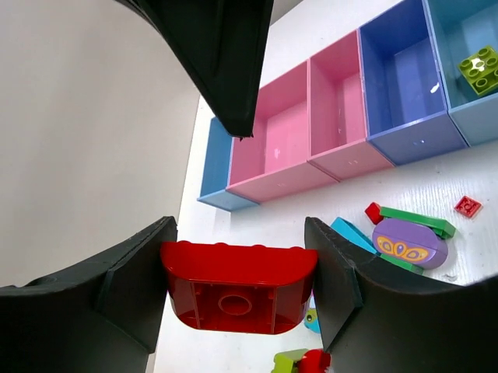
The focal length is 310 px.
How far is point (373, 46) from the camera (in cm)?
39.2
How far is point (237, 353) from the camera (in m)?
0.437
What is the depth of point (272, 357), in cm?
39.5
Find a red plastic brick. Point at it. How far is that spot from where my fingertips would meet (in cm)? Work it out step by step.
Where the fingertips would meet: at (239, 224), depth ≈ 14.9 cm
Red plastic brick: at (226, 287), depth ≈ 11.3 cm
Ahead = object depth - fingertip depth = 11.3 - 14.9 = -3.6 cm
Right of the fingertips ≈ -0.3 cm
Down from the fingertips ≈ 2.0 cm
Straight-line distance = sqrt(ahead^2 + right^2 + down^2) = sqrt((-3.6)^2 + (-0.3)^2 + 2.0^2) = 4.1 cm
